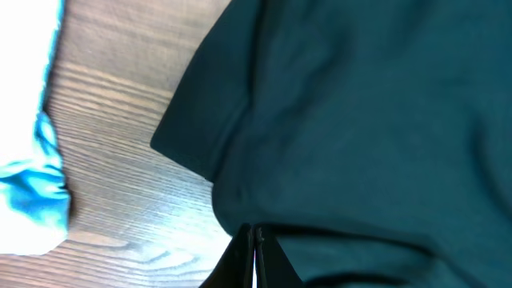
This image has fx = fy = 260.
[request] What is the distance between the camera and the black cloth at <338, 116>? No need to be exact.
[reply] 23 centimetres
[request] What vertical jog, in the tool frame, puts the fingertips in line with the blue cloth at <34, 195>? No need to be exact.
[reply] Down: 7 centimetres
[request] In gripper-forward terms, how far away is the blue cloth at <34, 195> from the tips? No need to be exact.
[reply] 11 centimetres
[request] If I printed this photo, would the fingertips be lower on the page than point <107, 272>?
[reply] No
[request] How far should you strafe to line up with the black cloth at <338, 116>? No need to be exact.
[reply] Right: 7 centimetres
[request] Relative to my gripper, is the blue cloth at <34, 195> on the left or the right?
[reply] Left
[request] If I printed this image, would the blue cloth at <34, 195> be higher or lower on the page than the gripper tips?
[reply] Higher
